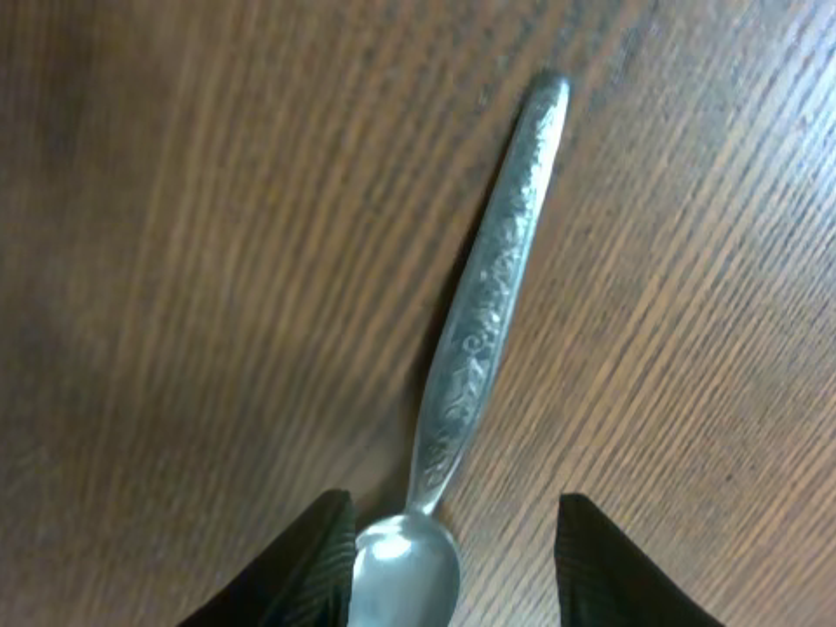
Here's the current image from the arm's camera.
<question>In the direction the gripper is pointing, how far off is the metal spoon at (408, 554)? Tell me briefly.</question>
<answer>0.8 in ahead.</answer>
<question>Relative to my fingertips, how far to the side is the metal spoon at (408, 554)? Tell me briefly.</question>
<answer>Maybe 0.3 in to the left.</answer>
